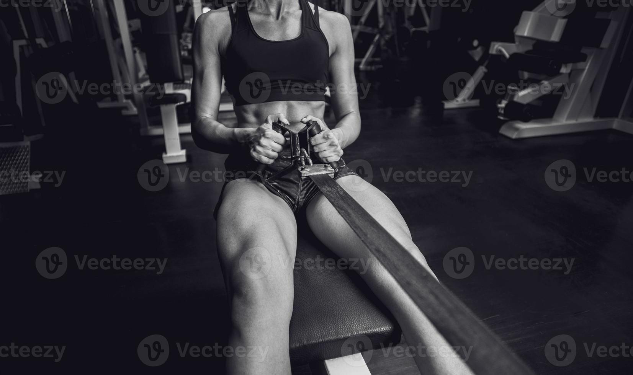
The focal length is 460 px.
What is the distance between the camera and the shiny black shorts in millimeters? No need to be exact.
The z-distance from the camera to the shiny black shorts is 1086 millimeters.
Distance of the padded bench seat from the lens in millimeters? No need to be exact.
The camera is separated from the padded bench seat by 837 millimeters.
